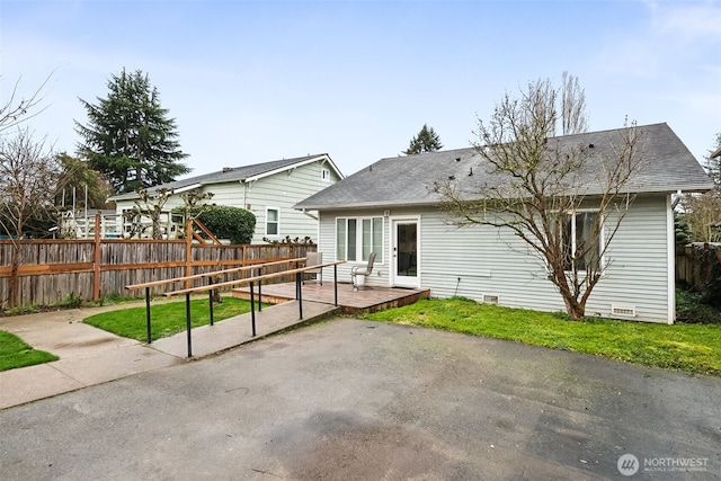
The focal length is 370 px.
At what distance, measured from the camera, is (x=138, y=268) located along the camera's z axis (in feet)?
30.6

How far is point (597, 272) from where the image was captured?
687 cm

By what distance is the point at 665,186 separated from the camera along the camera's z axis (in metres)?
6.64

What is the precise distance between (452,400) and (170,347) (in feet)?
13.1

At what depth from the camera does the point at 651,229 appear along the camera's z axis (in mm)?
7184

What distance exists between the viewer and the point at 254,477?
240 centimetres

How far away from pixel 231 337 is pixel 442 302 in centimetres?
502

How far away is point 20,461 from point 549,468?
368 cm

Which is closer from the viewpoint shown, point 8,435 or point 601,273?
point 8,435

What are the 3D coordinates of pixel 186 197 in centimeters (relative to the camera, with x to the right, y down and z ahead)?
(-578, -142, 1221)

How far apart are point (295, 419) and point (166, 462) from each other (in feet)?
3.34

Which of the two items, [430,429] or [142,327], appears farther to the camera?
[142,327]

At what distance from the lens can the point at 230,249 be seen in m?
11.3

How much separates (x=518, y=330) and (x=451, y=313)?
60.1 inches

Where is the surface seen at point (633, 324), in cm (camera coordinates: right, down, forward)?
(514, 159, 693)

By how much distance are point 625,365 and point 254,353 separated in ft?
16.1

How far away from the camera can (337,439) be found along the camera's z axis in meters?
2.87

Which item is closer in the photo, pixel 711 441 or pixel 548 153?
pixel 711 441

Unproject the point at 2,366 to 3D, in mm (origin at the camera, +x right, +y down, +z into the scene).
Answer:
(-4260, 1503, 4383)

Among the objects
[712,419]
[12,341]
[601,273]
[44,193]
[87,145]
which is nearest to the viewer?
[712,419]

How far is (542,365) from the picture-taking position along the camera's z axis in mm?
4660

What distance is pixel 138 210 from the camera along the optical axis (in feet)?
37.4

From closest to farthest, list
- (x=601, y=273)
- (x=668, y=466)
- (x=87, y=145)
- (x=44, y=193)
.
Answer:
(x=668, y=466) → (x=601, y=273) → (x=44, y=193) → (x=87, y=145)
